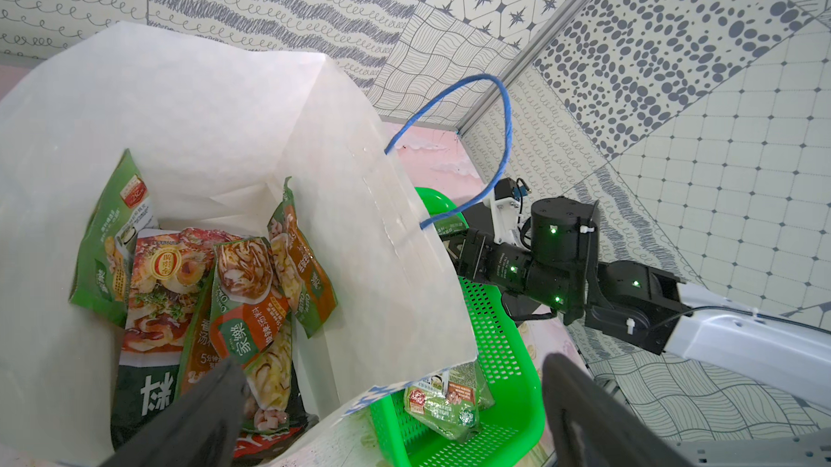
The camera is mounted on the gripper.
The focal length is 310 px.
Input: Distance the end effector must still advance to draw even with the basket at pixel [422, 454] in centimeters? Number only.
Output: 15.8
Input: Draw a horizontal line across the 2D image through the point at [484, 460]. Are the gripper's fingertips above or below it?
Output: above
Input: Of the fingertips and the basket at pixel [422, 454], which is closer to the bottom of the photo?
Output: the basket at pixel [422, 454]
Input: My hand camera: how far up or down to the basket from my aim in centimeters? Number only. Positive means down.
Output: 37.9
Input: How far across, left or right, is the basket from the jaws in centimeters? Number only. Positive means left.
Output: -3.8
